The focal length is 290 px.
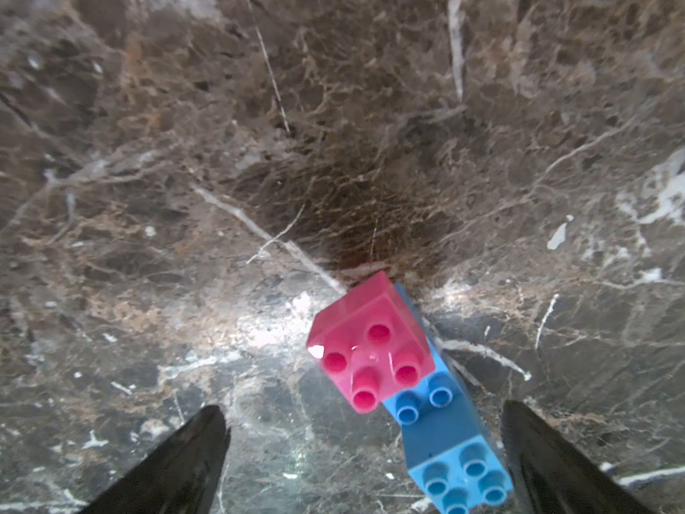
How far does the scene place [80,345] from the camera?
0.15 m

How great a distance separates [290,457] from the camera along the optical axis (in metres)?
0.16

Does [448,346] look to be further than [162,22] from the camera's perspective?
Yes

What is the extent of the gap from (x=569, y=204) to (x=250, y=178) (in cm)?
12.9

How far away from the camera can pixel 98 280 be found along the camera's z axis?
0.441 feet

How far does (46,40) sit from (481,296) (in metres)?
0.19

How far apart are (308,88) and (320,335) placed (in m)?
0.08

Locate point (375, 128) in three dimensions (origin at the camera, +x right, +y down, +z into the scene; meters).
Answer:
(0.013, -0.045, 0.107)

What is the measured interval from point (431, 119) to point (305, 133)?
47mm

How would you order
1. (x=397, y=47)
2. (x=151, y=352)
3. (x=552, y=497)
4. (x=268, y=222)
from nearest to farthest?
(x=552, y=497) → (x=397, y=47) → (x=268, y=222) → (x=151, y=352)

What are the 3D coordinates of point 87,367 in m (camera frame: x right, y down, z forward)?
(-0.124, 0.050, 0.151)

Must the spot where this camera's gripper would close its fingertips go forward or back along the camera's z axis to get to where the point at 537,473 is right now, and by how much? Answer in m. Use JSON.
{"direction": "back", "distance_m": 0.019}

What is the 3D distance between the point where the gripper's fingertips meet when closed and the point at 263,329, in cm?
6.4

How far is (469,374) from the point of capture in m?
0.14

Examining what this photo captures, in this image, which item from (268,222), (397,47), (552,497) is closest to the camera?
(552,497)

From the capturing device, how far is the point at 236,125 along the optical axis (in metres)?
0.11

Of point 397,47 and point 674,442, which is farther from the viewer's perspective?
point 674,442

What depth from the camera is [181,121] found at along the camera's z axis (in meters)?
0.11

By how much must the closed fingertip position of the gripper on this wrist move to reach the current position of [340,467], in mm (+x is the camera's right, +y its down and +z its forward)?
(-8, 62, 69)

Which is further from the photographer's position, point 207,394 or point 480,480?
point 207,394

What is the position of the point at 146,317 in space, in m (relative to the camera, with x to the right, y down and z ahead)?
(-0.089, 0.026, 0.139)

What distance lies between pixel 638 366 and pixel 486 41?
0.523 feet

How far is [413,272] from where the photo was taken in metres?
0.12

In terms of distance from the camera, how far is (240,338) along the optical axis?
14.0cm

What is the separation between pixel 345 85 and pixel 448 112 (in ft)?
0.13

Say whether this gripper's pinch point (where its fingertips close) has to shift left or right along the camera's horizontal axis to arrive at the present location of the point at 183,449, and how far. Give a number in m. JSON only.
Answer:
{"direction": "left", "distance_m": 0.049}

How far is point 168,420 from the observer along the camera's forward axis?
15.9cm
